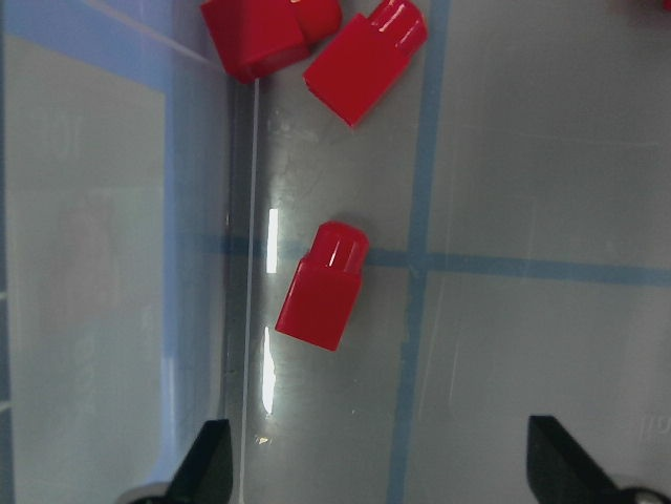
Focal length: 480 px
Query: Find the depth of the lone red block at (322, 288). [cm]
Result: 22.5 centimetres
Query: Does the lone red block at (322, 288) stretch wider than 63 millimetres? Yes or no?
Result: no
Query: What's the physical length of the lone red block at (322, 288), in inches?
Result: 2.3 inches
